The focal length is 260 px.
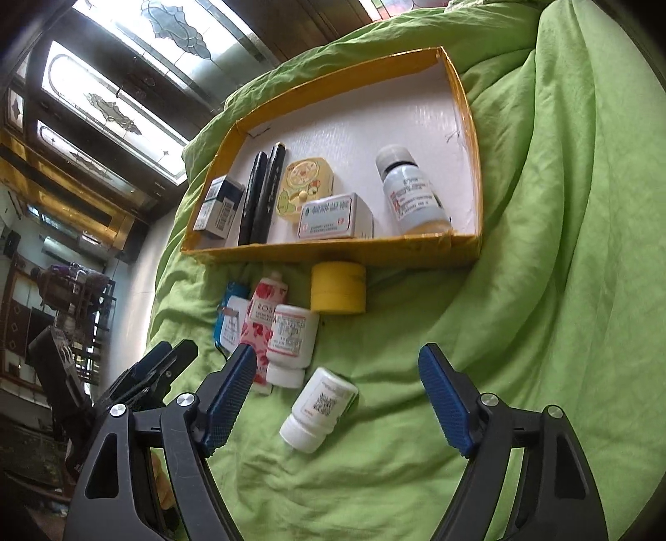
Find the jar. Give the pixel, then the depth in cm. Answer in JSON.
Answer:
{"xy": [337, 286], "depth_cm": 16.6}

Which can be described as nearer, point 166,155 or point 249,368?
point 249,368

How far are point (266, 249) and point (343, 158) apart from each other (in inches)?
4.64

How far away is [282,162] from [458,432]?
29.6 centimetres

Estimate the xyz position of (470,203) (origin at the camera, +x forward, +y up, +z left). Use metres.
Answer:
(0.155, 0.055, -0.094)

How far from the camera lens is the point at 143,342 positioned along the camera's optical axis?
142.0cm

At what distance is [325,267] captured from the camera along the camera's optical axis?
0.17m

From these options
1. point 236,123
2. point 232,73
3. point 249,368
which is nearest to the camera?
point 249,368

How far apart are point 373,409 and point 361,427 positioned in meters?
0.02

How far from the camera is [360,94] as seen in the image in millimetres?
242

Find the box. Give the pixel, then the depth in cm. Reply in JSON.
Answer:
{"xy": [218, 209], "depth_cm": 27.3}

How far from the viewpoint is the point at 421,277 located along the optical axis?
0.17 m

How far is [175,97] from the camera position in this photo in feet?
2.84

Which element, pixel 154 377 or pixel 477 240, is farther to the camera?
pixel 154 377

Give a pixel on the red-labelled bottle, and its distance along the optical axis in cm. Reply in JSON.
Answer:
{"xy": [290, 345], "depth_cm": 17.5}

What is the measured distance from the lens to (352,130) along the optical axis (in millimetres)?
235

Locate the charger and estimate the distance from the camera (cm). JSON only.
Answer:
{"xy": [231, 326], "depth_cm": 21.7}

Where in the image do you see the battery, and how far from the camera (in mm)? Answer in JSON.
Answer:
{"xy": [229, 292], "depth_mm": 243}

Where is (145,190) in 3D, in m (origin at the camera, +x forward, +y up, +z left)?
(1.616, 0.769, 1.603)

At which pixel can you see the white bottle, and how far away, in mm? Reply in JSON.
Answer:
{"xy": [318, 409], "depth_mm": 146}

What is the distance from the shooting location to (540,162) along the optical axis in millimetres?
113

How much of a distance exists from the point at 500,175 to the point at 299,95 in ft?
0.86

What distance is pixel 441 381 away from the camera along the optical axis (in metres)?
0.09
